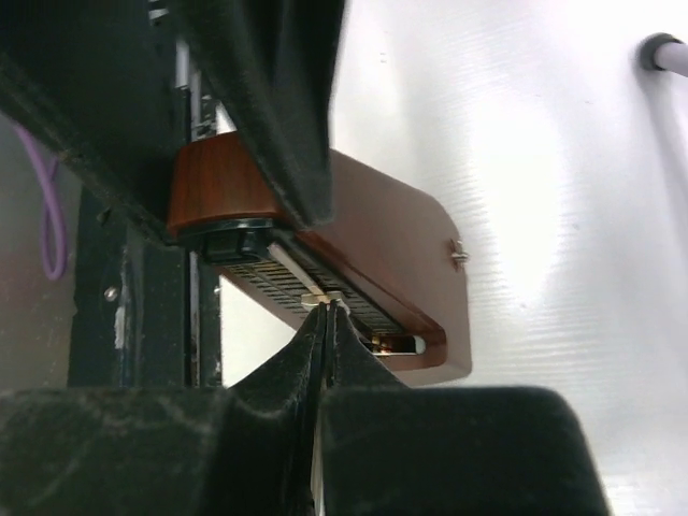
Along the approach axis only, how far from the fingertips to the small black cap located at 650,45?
7.1 in.
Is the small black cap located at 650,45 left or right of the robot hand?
Right.
